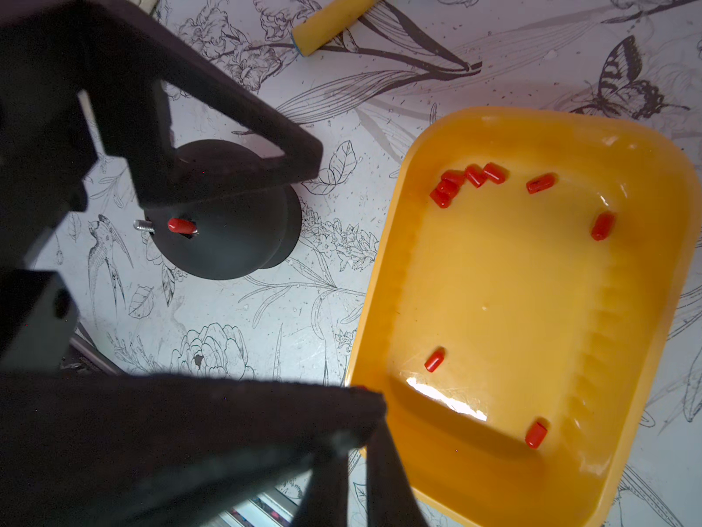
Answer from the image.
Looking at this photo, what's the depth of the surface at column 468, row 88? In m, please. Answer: 0.257 meters
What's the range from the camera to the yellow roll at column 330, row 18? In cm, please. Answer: 28.8 centimeters
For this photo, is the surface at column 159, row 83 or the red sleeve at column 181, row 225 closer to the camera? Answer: the surface at column 159, row 83
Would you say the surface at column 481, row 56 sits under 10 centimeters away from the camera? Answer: no
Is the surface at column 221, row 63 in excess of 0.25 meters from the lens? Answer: yes
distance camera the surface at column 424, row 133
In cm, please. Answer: 20.6 centimeters
